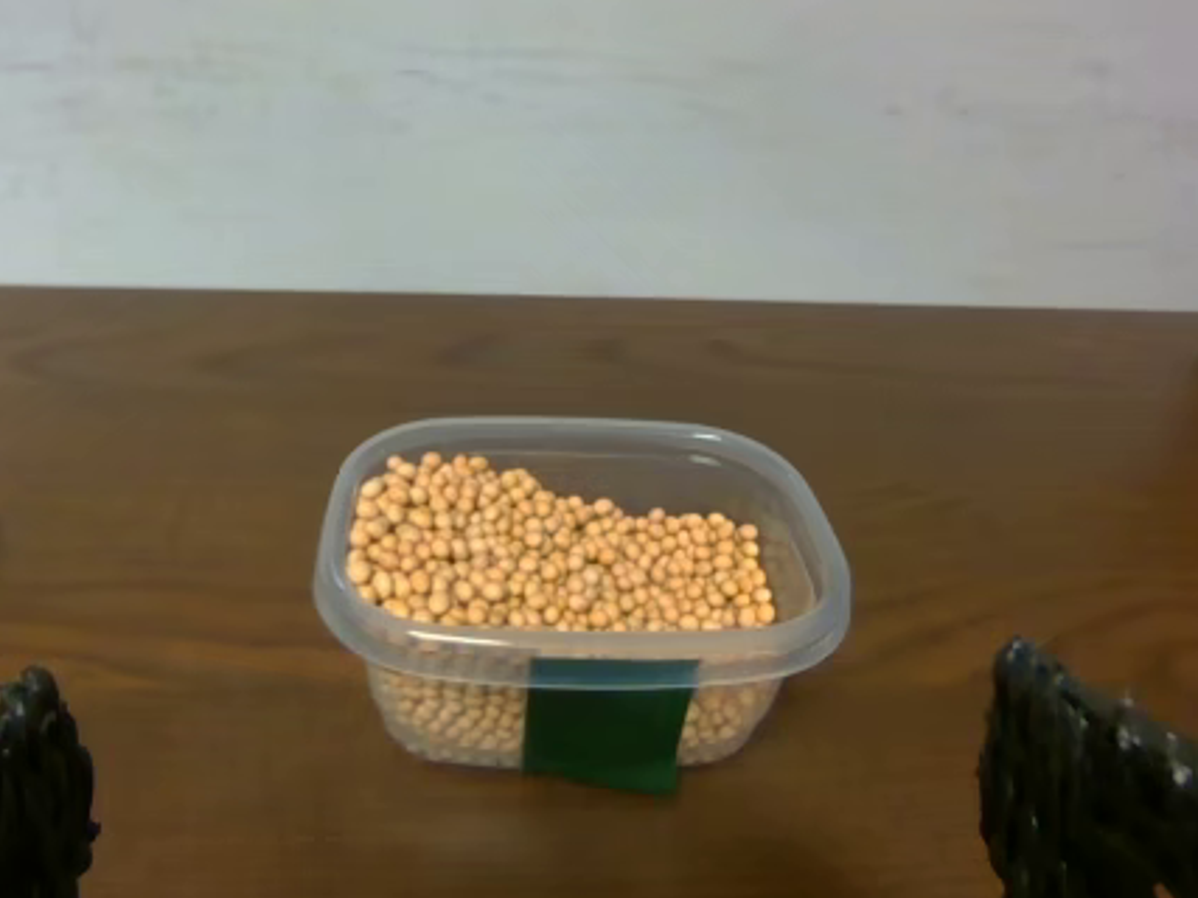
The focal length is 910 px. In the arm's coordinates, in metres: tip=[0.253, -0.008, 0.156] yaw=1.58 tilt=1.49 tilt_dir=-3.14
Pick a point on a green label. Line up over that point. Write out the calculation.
Green label: at (610, 728)
Spot straight below the gripper: below the picture
Error right in the picture ≈ 0.033 m
Error up in the picture ≈ 0.127 m
Picture right, in the arm's axes = (cos(yaw), sin(yaw)) = (cos(1.58), sin(1.58)) = (-0.009, 1.000)
Picture up, in the arm's axes = (-sin(yaw), cos(yaw)) = (-1.000, -0.009)
Move = error right × picture right + error up × picture up = 0.033 × (-0.009, 1.000) + 0.127 × (-1.000, -0.009) = (-0.127, 0.032) m
New position = tip + move = (0.253, -0.008) + (-0.127, 0.032) = (0.126, 0.024) m
Distance to move = √((-0.127)² + 0.032²) = 0.131 m
Lined up before moving (within 0.02 m)? 0.131 ≥ 0.02, so no
